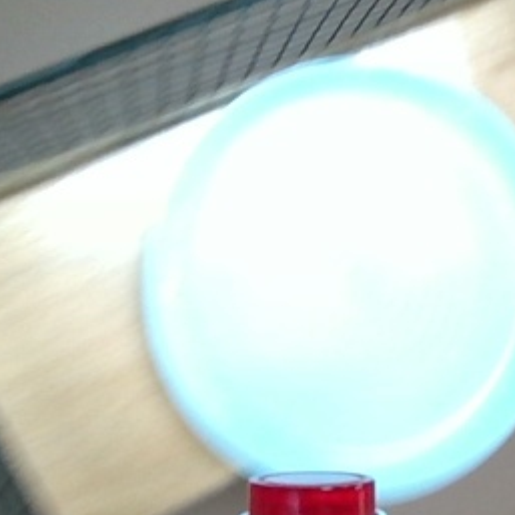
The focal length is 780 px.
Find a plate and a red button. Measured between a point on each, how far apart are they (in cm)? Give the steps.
Plate: pixel (357, 259), depth ~ 34.2 cm
Red button: pixel (287, 499), depth ~ 13.4 cm
Gap across the image ~ 6.6 cm
Depth gap = 34.2 - 13.4 = 20.8 cm
Straight-line distance = sqrt(gap across the image**2 + depth gap**2) = sqrt(6.6**2 + 20.8**2) = 21.8 cm
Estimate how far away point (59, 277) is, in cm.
31.1
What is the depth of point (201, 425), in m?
0.324
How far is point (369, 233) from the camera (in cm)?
34.3
